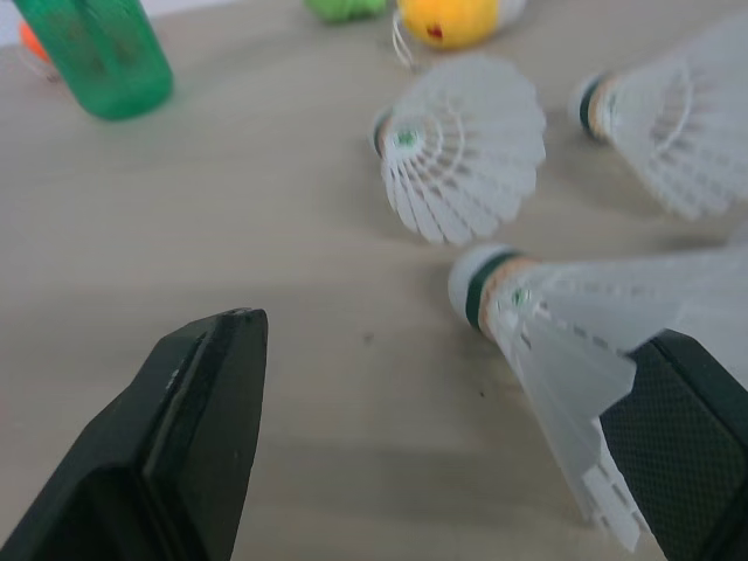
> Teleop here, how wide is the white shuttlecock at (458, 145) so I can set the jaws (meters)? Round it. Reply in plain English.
The breadth of the white shuttlecock at (458, 145) is about 0.07 m.
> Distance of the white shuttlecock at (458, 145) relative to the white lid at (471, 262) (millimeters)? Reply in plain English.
From the white lid at (471, 262) to the white shuttlecock at (458, 145) it is 55 mm.
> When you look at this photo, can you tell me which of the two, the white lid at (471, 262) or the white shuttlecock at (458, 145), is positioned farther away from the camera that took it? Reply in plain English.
Between the white shuttlecock at (458, 145) and the white lid at (471, 262), the one that lies farther from the camera is the white shuttlecock.
